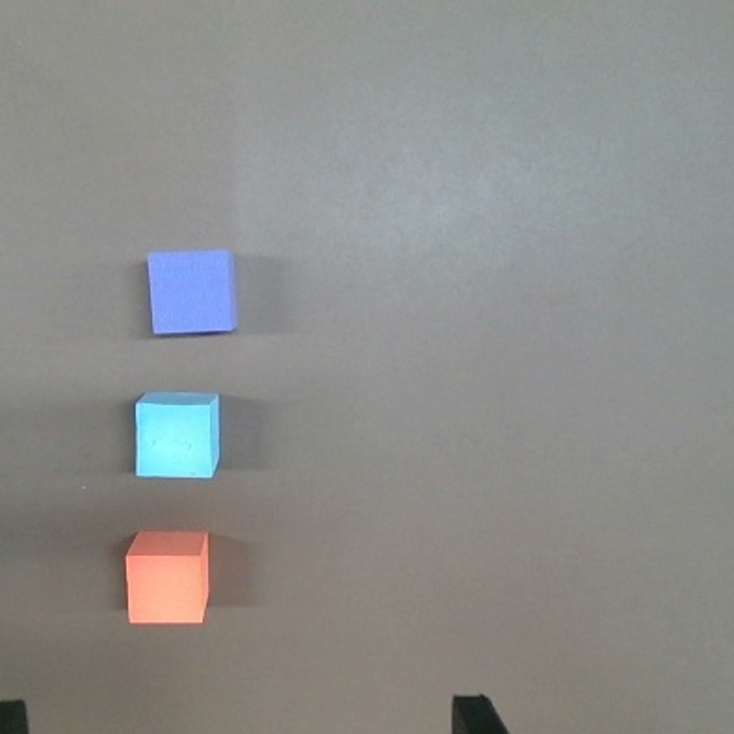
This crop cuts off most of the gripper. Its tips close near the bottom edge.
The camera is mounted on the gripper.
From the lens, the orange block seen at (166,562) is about 590 mm away.
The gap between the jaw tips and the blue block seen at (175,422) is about 405 mm.
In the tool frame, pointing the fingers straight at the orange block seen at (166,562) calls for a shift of 86 mm to the left and 82 mm down.
